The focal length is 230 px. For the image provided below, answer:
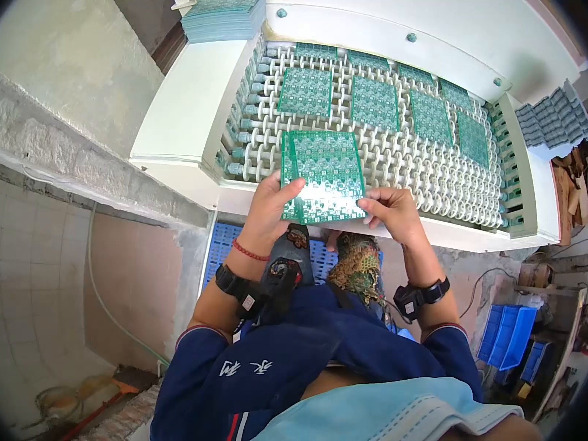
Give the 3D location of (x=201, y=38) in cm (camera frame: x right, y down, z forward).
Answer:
(-18.3, -37.4, 32.3)

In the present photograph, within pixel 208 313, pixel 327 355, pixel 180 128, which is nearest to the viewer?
pixel 327 355

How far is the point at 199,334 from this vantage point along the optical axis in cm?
29.7

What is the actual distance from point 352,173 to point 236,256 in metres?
0.22

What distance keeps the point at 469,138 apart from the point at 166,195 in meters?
1.06

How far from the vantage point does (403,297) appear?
0.32 metres

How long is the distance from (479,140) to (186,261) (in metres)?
1.56

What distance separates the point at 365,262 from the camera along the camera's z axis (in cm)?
64.4

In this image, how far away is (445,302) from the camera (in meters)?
0.32

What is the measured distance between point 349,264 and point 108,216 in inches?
77.82

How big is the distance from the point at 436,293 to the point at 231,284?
34.0cm

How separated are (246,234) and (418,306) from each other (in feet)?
1.04

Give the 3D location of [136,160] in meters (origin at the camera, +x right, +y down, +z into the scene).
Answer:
(-0.267, -0.103, 0.307)

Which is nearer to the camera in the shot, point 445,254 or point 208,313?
point 208,313

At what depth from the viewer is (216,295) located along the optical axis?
34.0 cm

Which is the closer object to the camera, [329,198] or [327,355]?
[327,355]

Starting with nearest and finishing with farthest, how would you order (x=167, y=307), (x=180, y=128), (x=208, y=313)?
(x=180, y=128), (x=208, y=313), (x=167, y=307)

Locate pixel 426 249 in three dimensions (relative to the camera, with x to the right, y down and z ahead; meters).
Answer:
(0.206, 0.044, 0.307)

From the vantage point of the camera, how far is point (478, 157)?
0.41 metres

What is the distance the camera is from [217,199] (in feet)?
4.16

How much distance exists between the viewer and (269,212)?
320 millimetres

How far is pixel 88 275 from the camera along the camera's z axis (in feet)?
4.51

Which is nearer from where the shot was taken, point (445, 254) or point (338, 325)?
point (338, 325)
